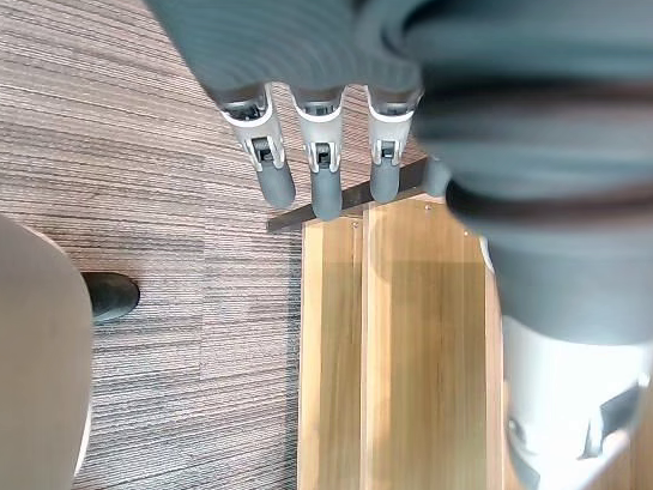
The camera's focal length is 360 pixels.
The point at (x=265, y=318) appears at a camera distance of 61.2 cm.
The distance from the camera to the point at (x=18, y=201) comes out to 47.2 cm.
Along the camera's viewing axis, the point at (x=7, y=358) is 15.6 cm out.
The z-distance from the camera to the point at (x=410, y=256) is 37.7 cm.
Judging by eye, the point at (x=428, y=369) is 36.4 cm from the camera.
